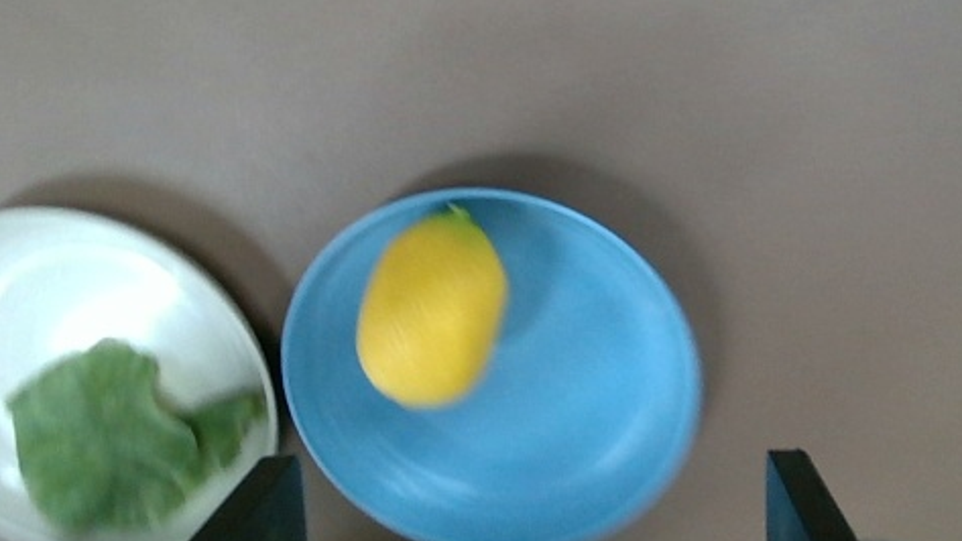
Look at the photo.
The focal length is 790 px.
With the gripper as reference, the lemon at (436, 287) sits to the left.
Aligning the TCP with the crinkled green lettuce at (110, 458) requires a shift to the left.
Along the tool axis, the lemon at (436, 287) sits beyond the tool tip by seventeen centimetres.
Counting only the direction the gripper points, the crinkled green lettuce at (110, 458) is ahead of the jaw tips by twenty-four centimetres.
